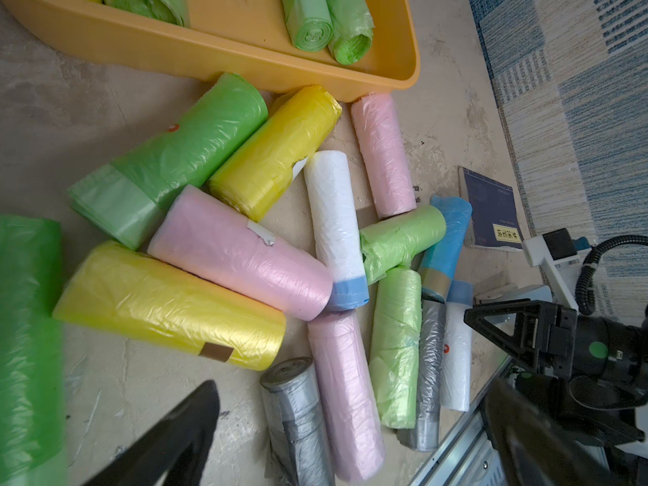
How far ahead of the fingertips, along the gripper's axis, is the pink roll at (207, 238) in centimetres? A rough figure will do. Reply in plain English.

Approx. 10 centimeters.

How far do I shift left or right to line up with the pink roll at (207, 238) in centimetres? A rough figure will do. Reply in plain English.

For the pink roll at (207, 238): 10 centimeters to the left.

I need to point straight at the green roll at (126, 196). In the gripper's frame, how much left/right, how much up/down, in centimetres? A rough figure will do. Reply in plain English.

In the end effector's frame, pointing the fingers straight at the green roll at (126, 196) calls for a shift of 14 centimeters to the left and 3 centimeters up.

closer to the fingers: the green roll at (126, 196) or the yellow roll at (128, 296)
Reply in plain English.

That's the yellow roll.

